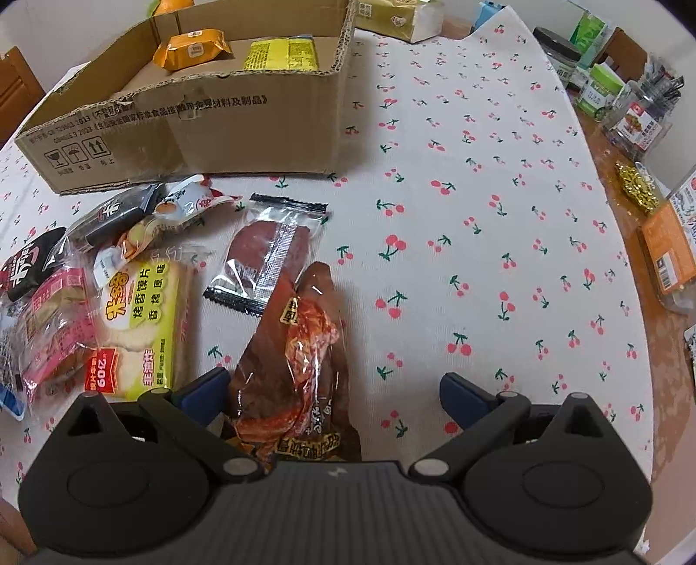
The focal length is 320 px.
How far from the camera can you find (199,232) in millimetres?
183

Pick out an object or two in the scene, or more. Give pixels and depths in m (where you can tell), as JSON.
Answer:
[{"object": "table", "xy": [478, 183], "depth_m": 0.209}, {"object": "pink-wrapped pack", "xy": [57, 330]}]

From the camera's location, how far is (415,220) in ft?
0.630

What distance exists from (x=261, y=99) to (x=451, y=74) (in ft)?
0.844

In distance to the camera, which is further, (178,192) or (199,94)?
(178,192)

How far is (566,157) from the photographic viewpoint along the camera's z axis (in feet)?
0.770

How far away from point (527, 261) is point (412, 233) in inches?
3.20

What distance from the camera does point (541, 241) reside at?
0.192m

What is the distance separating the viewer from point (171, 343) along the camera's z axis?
0.454ft

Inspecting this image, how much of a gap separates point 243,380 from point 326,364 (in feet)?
0.122

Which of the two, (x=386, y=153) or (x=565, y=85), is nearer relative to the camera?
(x=386, y=153)

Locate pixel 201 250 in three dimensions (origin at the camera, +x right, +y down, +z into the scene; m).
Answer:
(-0.079, -0.028, 0.178)

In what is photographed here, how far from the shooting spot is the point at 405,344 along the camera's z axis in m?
0.161

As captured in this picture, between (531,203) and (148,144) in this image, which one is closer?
(148,144)

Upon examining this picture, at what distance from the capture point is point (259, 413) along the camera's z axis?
0.126 m

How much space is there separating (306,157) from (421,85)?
0.176 meters

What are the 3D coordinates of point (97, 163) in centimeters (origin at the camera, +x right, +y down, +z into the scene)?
(-17.3, -9.7, 17.2)

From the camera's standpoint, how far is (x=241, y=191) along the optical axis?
197 mm
